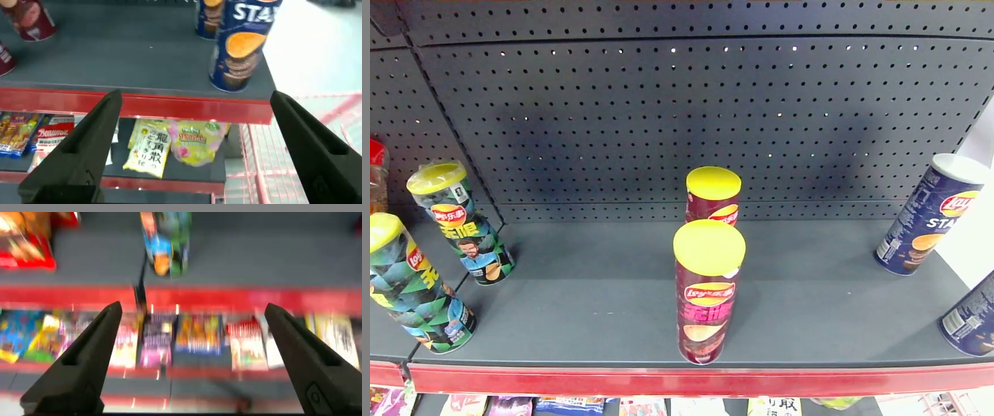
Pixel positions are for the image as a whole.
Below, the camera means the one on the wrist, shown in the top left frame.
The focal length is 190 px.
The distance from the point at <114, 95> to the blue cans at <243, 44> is 7.0 inches.
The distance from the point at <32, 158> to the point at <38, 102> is 19.2 inches.
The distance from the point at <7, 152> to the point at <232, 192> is 39.9 inches.
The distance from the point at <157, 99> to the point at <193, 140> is 12.5 inches.
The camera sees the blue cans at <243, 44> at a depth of 9.2 inches.
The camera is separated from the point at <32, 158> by 26.0 inches.
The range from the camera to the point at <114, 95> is 4.5 inches.
